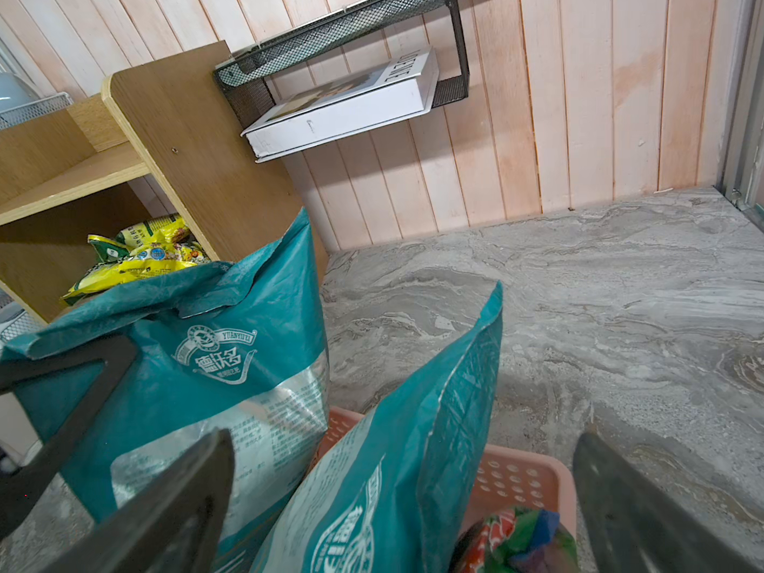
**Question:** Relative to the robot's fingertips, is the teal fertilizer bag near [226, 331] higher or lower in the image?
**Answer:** Higher.

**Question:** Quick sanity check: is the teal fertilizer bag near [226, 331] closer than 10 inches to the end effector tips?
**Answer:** Yes.

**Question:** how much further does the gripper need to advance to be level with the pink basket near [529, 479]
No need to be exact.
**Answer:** Approximately 5 inches.

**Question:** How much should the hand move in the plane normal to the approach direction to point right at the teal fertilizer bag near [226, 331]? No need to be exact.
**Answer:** Left: 4 inches and down: 2 inches.

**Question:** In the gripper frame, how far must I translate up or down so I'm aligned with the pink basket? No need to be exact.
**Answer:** Down: 8 inches.

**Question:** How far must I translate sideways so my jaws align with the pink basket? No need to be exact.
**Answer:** Right: 4 inches.

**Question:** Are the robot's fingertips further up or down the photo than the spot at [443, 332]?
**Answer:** Down.

